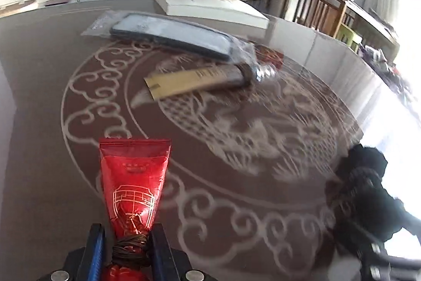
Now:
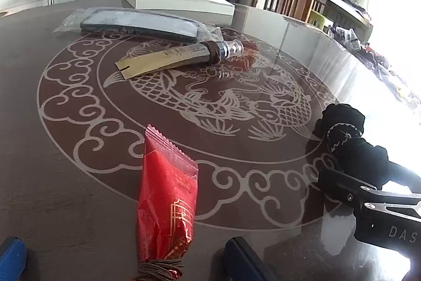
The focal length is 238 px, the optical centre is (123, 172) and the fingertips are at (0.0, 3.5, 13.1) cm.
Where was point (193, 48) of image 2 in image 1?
[226, 70]
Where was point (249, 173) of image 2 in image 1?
[267, 217]
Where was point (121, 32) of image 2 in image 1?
[151, 42]
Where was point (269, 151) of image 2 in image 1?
[290, 193]
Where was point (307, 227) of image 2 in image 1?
[314, 275]
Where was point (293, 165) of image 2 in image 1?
[311, 209]
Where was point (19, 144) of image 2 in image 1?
[41, 165]
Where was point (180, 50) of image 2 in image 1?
[213, 72]
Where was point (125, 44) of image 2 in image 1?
[155, 56]
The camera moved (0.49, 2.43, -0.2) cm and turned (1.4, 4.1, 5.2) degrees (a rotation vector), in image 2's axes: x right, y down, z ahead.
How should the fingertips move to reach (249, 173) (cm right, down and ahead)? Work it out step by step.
Match in image 1: (267, 217)
Lens distortion: too large to triangulate
Depth by eye ≈ 14.3 cm
Right of the camera ≈ 8.4 cm
Down from the camera ≈ 0.1 cm
Offset = (right, down, depth) − fingertips = (8.4, 0.1, 14.3) − (0.0, 3.5, 13.1) = (8.4, -3.4, 1.2) cm
Would closing now pinch that exact spot? no
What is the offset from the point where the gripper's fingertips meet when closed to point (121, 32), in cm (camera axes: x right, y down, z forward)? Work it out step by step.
Match in image 1: (151, 42)
Lens distortion: too large to triangulate
Depth by eye ≈ 26.7 cm
Right of the camera ≈ -0.3 cm
Down from the camera ≈ -17.9 cm
Offset = (right, down, depth) − fingertips = (-0.3, -17.9, 26.7) − (0.0, 3.5, 13.1) = (-0.3, -21.4, 13.6) cm
Would closing now pinch that exact spot? no
